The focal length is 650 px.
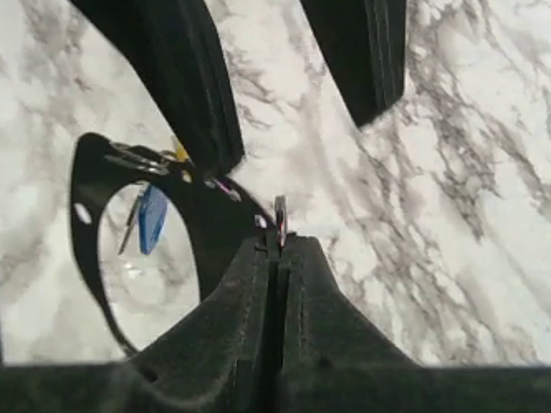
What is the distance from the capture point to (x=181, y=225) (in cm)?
47.9

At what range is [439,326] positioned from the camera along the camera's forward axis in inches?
20.02

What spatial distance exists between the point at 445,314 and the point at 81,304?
0.274 m

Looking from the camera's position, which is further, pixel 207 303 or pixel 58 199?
pixel 58 199

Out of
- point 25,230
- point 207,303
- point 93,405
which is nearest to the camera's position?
point 93,405

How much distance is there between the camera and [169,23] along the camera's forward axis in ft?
0.333

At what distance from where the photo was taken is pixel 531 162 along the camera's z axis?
612 mm

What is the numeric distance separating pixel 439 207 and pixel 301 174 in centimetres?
12.6

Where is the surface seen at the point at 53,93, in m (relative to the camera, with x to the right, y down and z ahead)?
(-0.167, -0.086, 0.494)

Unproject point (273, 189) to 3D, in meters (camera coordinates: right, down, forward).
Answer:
(-0.001, -0.014, 0.515)

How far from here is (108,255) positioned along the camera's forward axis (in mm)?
456

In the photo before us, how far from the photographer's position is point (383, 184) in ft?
1.800

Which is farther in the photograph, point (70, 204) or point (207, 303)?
point (70, 204)

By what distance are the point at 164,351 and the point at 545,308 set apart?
52.7 centimetres

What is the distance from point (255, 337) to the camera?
0.087m

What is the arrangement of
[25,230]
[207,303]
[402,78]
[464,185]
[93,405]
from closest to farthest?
[93,405] → [207,303] → [402,78] → [25,230] → [464,185]

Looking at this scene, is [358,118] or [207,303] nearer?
[207,303]

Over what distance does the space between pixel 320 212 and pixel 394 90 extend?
394 millimetres

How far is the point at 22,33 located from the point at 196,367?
49.4 centimetres

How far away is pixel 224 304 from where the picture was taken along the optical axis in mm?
100

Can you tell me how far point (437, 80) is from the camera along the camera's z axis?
61.8 centimetres

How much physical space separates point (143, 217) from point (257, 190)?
9.1 cm

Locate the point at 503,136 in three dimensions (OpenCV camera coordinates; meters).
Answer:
(0.221, -0.068, 0.614)
